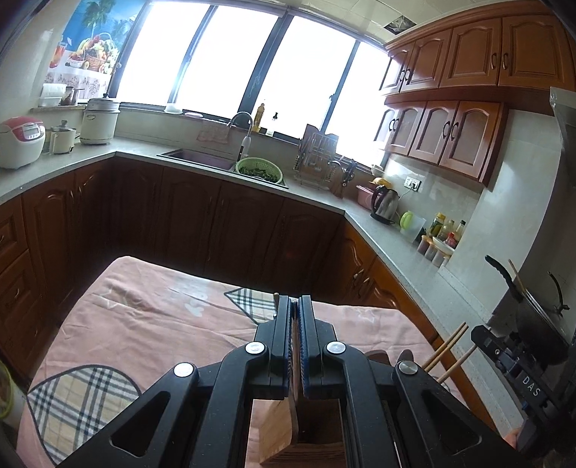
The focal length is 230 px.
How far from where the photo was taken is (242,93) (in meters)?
1.869

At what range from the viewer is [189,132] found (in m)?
1.716

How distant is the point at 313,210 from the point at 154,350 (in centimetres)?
122.3

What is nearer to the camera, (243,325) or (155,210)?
(243,325)

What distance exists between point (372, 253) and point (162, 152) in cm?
143.1

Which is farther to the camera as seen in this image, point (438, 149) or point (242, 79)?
point (242, 79)

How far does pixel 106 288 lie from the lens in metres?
0.338

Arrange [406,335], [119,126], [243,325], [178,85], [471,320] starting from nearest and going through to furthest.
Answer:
1. [243,325]
2. [406,335]
3. [471,320]
4. [119,126]
5. [178,85]

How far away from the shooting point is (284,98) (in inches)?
76.42

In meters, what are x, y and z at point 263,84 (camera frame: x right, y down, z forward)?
(-0.239, -1.402, 1.862)

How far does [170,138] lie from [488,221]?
225.8 centimetres

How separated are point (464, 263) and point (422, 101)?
1196mm

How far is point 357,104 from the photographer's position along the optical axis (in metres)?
2.033

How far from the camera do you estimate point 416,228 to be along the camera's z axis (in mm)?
1333

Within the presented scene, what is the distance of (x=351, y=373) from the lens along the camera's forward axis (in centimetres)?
6.1

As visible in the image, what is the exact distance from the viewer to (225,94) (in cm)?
185.1

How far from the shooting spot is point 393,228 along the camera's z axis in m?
1.467

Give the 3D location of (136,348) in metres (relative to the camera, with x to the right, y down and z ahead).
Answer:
(-0.233, 0.170, 0.268)

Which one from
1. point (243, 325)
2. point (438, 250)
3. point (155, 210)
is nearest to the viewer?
point (243, 325)

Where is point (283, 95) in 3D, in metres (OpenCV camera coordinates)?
(-0.052, -1.308, 1.925)

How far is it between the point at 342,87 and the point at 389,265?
1.904 meters

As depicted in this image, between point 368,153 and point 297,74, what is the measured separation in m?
1.080

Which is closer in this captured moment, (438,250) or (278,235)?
(438,250)
